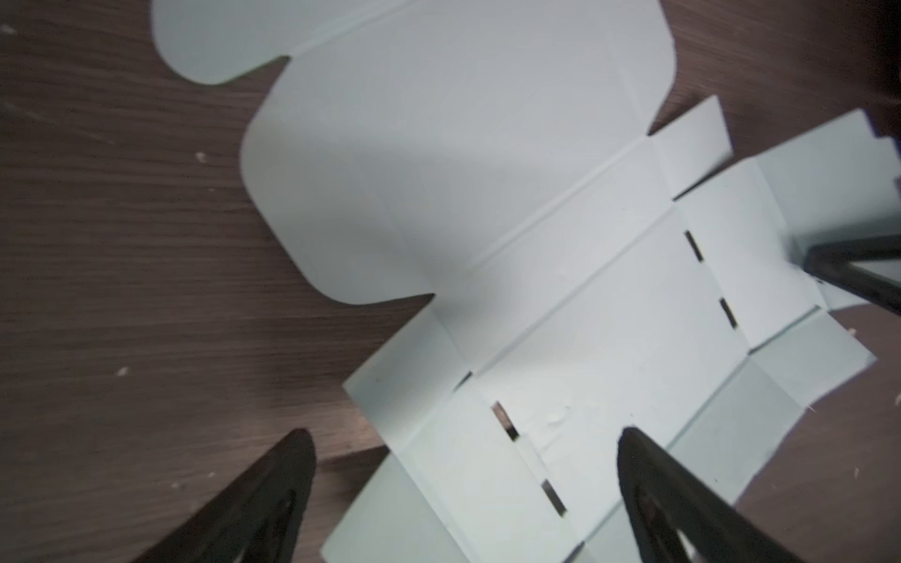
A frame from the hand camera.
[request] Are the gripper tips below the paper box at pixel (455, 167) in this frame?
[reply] Yes
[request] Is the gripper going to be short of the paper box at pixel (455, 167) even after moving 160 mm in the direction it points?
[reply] No
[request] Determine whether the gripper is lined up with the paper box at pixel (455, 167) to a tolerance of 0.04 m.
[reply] No
